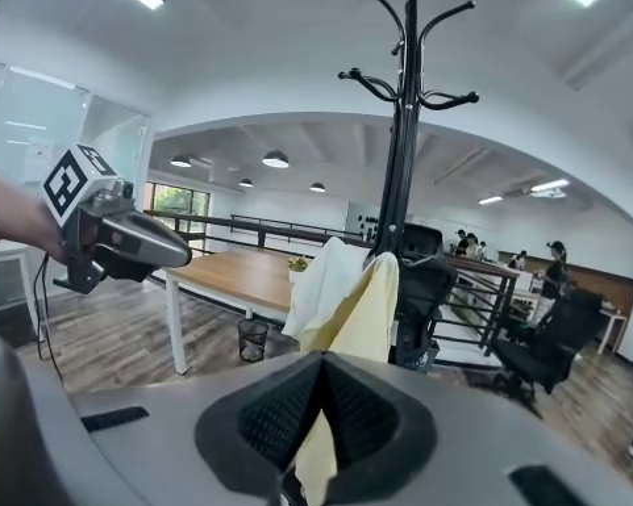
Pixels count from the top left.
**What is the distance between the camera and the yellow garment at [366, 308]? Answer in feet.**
approx. 0.8 feet

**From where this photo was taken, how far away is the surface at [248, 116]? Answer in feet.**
approx. 5.9 feet

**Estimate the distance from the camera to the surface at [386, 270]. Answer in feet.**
approx. 0.8 feet

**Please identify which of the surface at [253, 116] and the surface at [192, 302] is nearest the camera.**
the surface at [253, 116]

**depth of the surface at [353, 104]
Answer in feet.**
approx. 5.1 feet

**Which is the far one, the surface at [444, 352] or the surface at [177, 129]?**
the surface at [177, 129]

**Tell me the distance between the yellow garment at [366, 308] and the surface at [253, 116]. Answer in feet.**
approx. 7.5 feet

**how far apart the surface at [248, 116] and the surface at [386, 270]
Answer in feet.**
approx. 7.5 feet

